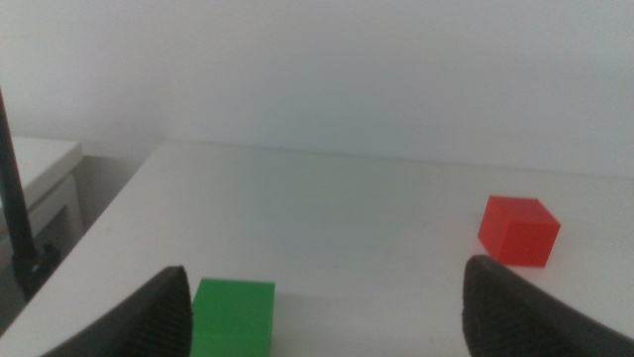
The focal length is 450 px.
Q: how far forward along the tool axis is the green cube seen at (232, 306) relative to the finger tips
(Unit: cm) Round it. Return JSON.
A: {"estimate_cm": 14}
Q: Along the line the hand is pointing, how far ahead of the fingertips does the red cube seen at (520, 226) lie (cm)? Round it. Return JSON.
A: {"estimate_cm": 28}
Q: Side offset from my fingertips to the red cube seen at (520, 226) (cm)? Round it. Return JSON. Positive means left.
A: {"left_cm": -19}
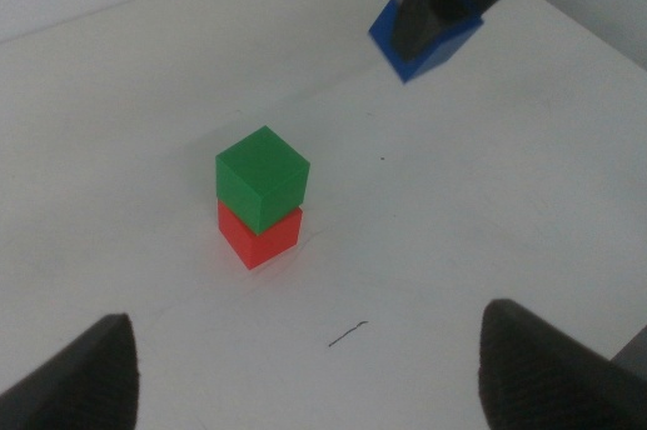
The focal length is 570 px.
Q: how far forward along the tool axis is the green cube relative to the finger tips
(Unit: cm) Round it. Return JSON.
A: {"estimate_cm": 29}
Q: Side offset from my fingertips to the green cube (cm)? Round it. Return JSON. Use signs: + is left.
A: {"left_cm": 3}
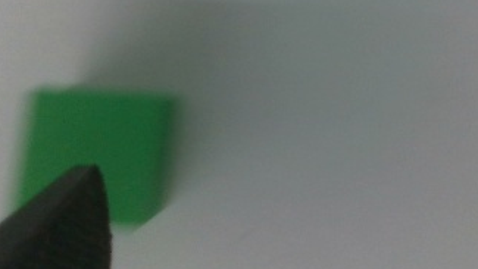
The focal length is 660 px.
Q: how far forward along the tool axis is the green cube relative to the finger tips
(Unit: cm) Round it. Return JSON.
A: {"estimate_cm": 13}
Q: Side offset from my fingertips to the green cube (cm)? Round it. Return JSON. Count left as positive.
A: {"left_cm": 8}
